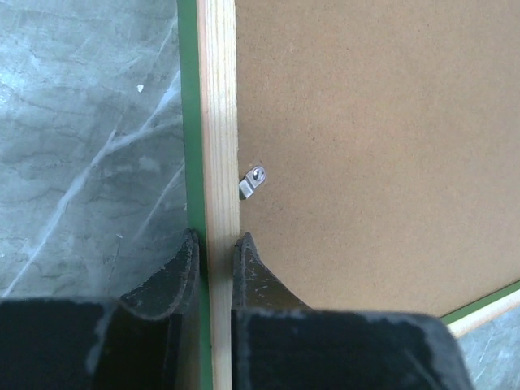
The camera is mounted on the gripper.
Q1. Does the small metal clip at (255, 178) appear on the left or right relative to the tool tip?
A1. right

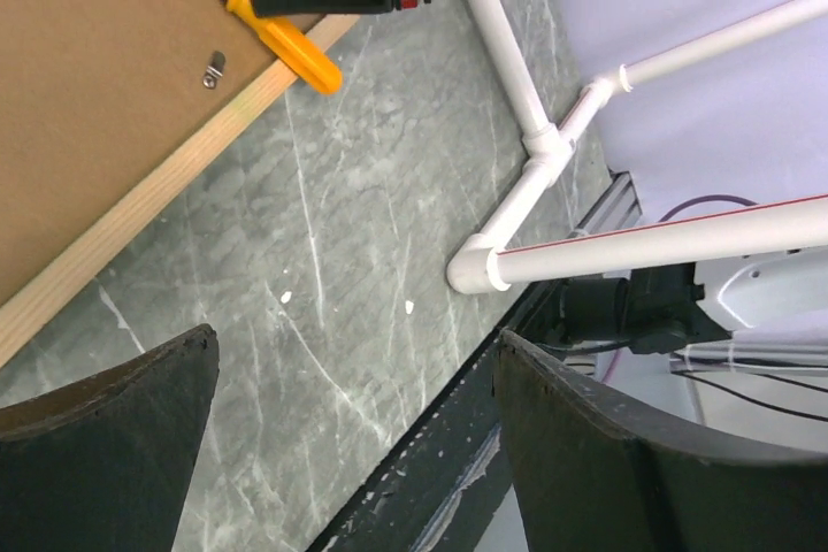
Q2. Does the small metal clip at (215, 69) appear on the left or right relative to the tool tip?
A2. left

